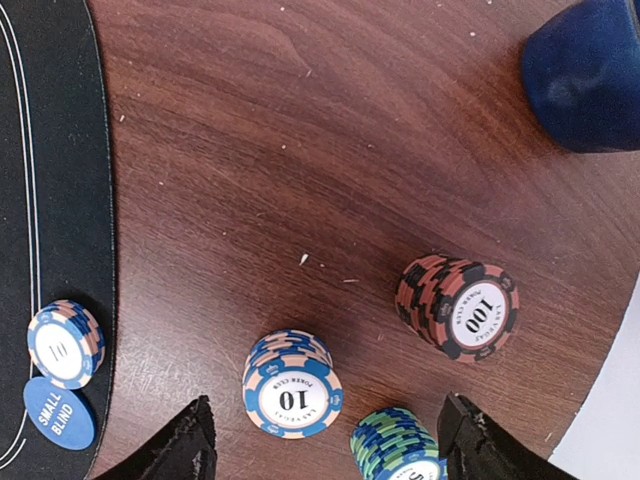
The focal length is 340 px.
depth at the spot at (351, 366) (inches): 6
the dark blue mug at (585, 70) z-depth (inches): 4
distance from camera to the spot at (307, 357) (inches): 5
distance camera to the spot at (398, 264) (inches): 6
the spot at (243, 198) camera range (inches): 6
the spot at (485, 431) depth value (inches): 3
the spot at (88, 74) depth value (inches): 5
